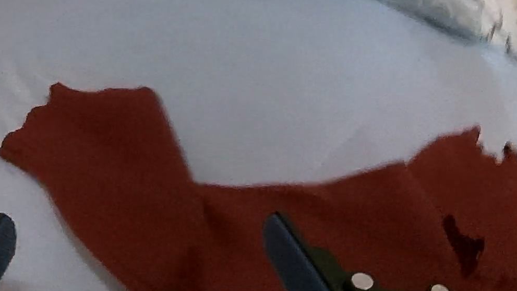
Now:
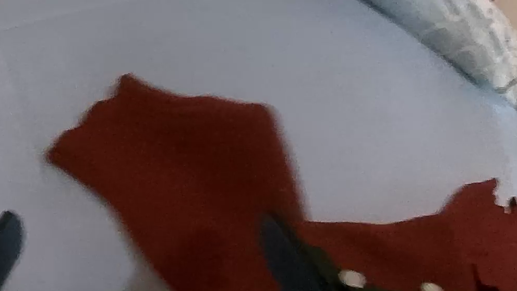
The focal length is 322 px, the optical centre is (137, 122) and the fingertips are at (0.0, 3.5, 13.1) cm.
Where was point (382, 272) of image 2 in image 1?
[339, 236]
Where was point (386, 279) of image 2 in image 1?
[347, 244]
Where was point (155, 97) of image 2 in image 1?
[75, 97]
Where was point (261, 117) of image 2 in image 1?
[148, 97]
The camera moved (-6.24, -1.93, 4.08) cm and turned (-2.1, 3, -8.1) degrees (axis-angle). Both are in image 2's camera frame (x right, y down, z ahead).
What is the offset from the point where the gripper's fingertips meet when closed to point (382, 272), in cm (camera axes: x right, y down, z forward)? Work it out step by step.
Match in image 1: (339, 236)
Lens distortion: too large to triangulate
Depth by eye ≈ 14.8 cm
Right of the camera ≈ 16.1 cm
Down from the camera ≈ 9.9 cm
Offset = (right, down, depth) - fingertips = (16.1, 9.9, 14.8) - (0.0, 3.5, 13.1) = (16.1, 6.4, 1.7) cm
Between the fingers? no
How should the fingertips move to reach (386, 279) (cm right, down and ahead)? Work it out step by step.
Match in image 1: (347, 244)
Lens distortion: too large to triangulate
Depth by eye ≈ 14.5 cm
Right of the camera ≈ 16.4 cm
Down from the camera ≈ 10.3 cm
Offset = (right, down, depth) - fingertips = (16.4, 10.3, 14.5) - (0.0, 3.5, 13.1) = (16.4, 6.8, 1.4) cm
Between the fingers? no
